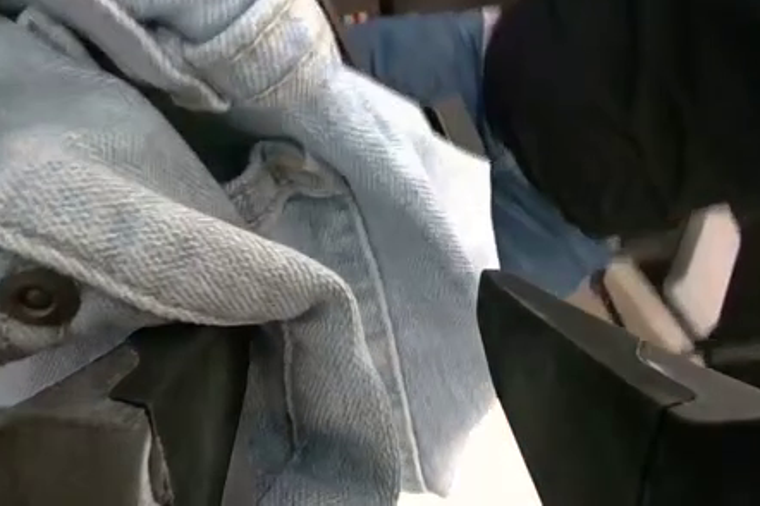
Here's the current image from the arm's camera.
Query: What distance lies between the denim near column 238, row 250 and the tips of the gripper (millimetres)? Return JSON.
Result: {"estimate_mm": 39}
